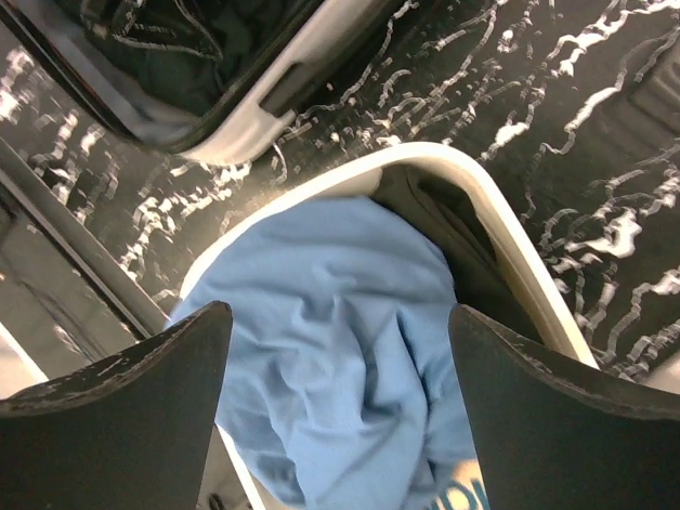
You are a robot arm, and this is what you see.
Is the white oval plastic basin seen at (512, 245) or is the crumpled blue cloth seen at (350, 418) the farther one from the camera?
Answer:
The white oval plastic basin.
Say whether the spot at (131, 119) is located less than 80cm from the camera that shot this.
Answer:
Yes.
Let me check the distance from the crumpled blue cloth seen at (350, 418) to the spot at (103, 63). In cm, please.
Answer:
36.0cm.
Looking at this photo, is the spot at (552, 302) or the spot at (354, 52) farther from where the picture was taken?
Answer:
The spot at (354, 52).
